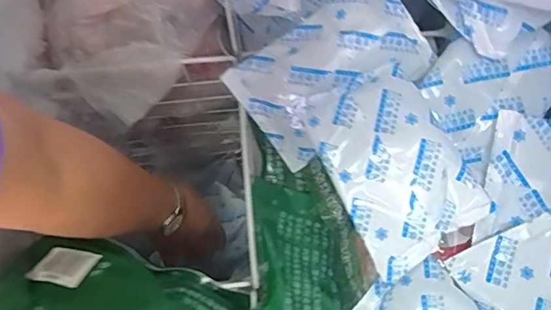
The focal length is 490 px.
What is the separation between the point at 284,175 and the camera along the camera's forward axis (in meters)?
0.438

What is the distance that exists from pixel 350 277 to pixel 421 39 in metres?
0.202

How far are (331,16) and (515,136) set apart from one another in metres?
0.169

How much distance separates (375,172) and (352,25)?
0.121 metres

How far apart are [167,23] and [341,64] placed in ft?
0.535

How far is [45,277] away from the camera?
369mm

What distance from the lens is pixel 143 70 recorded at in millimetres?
426

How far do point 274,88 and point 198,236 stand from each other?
0.728 feet

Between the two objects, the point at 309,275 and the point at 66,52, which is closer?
the point at 309,275

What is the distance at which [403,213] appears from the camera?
1.144 feet

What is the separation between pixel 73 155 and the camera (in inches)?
12.75

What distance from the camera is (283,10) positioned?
41.7cm

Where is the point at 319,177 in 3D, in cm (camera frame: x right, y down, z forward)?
(3.8, 2.0, 42.3)

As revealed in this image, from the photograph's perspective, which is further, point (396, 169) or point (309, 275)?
point (309, 275)

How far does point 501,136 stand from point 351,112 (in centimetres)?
11.1

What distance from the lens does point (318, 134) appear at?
0.369m

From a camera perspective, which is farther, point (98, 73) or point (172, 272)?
point (98, 73)

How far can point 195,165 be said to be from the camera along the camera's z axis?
80.3 centimetres

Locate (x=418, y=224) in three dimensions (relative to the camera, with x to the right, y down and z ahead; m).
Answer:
(0.103, 0.050, 0.348)

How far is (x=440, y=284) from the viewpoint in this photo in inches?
13.83

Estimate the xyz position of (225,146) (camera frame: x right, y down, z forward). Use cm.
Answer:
(-7.5, -1.2, 72.9)
